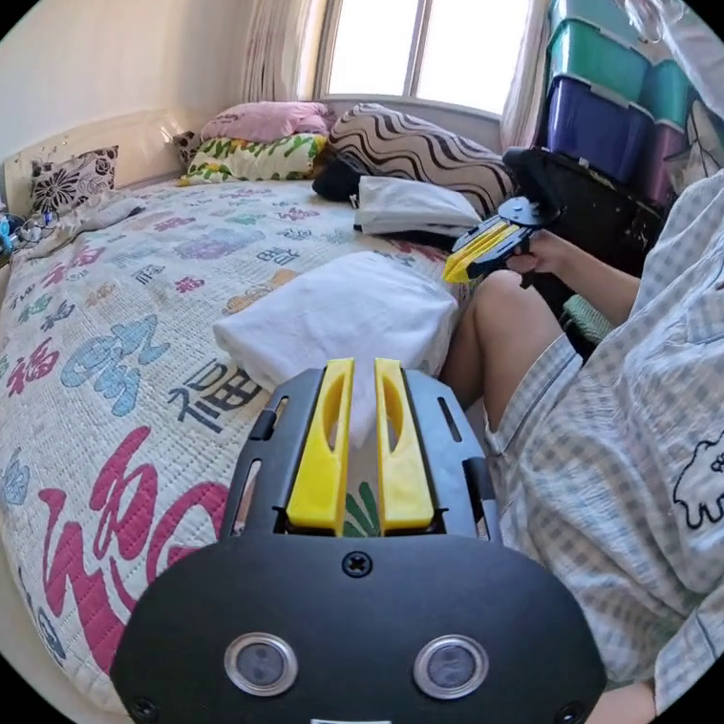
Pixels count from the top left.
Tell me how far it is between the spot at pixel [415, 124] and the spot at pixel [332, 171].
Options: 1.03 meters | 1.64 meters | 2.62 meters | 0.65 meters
0.65 meters
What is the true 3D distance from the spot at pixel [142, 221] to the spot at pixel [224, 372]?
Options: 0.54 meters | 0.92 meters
0.92 meters
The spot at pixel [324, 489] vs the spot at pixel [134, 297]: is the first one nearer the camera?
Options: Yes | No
Yes
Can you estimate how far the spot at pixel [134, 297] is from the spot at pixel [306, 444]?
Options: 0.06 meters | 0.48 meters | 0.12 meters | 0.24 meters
0.48 meters
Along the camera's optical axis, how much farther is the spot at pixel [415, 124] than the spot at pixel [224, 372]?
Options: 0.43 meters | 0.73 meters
0.73 meters
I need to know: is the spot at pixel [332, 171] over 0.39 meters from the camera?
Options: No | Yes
Yes
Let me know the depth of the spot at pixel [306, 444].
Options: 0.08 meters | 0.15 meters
0.08 meters
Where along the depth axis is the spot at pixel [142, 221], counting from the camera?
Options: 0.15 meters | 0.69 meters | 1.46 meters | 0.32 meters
0.69 meters
